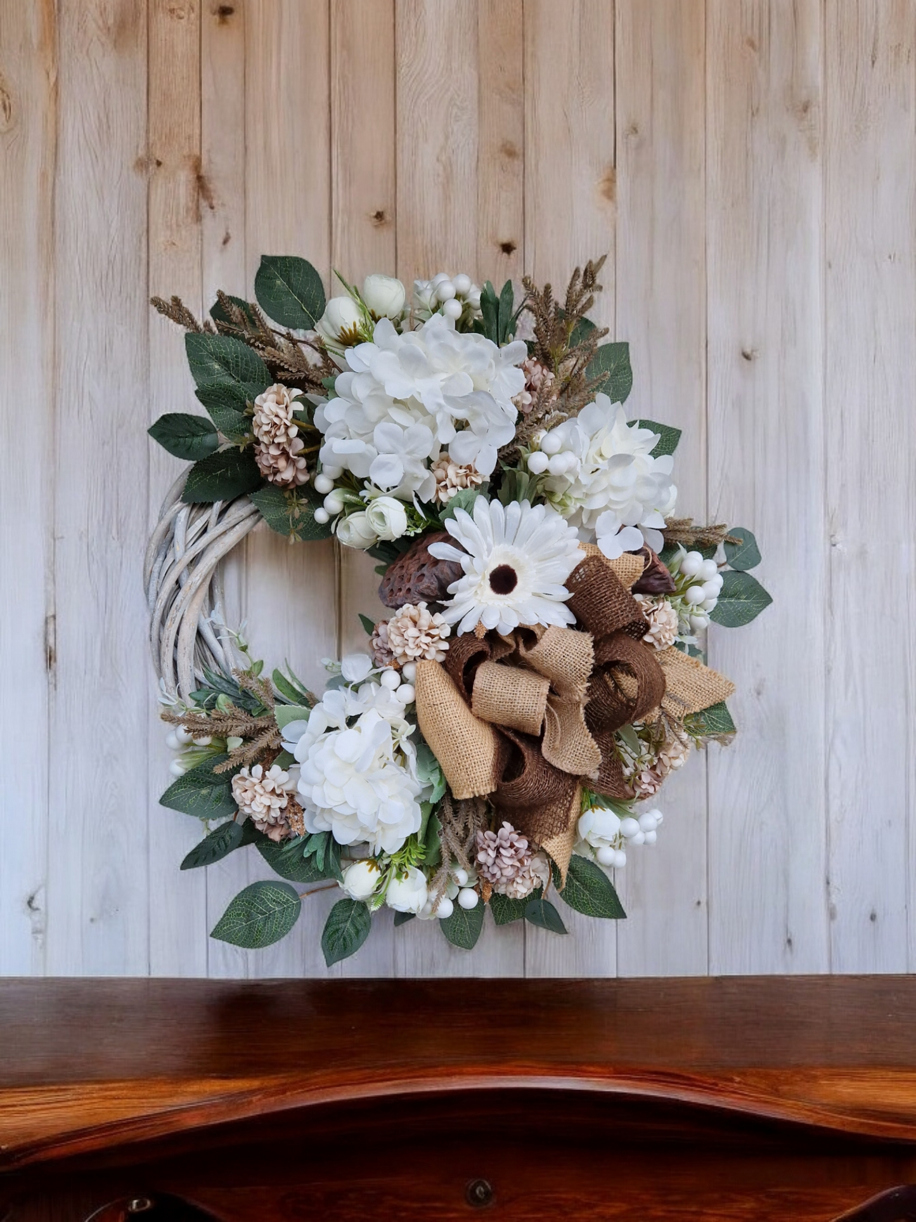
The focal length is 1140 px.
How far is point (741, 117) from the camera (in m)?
0.918
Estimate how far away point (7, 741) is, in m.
0.897
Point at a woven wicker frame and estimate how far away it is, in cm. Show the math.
Position in the image: (189, 585)
Opposite edges: (177, 695), (189, 468)
Apparent size = sqrt((189 - 177)^2 + (695 - 468)^2) = 227 px
True size: about 16.0 cm
Distance from the camera = focal length * true size / apparent size = 1140 * 16.0 / 227 = 80.4 cm
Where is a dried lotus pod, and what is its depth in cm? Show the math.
Position in the image: (419, 574)
Opposite edges: (383, 602), (456, 545)
Apparent size = sqrt((456 - 383)^2 + (602 - 545)^2) = 93 px
True size: about 6.0 cm
Distance from the camera = focal length * true size / apparent size = 1140 * 6.0 / 93 = 73.5 cm
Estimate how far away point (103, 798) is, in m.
0.898
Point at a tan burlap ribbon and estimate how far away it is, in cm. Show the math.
Position in the image: (554, 704)
Opposite edges: (449, 787), (645, 631)
Apparent size = sqrt((645 - 449)^2 + (787 - 631)^2) = 251 px
True size: about 16.0 cm
Distance from the camera = focal length * true size / apparent size = 1140 * 16.0 / 251 = 72.7 cm
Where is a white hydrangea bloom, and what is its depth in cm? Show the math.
Position in the image: (420, 404)
Opposite edges: (322, 446), (525, 356)
Apparent size = sqrt((525 - 322)^2 + (446 - 356)^2) = 222 px
True size: about 14.3 cm
Distance from the camera = focal length * true size / apparent size = 1140 * 14.3 / 222 = 73.4 cm
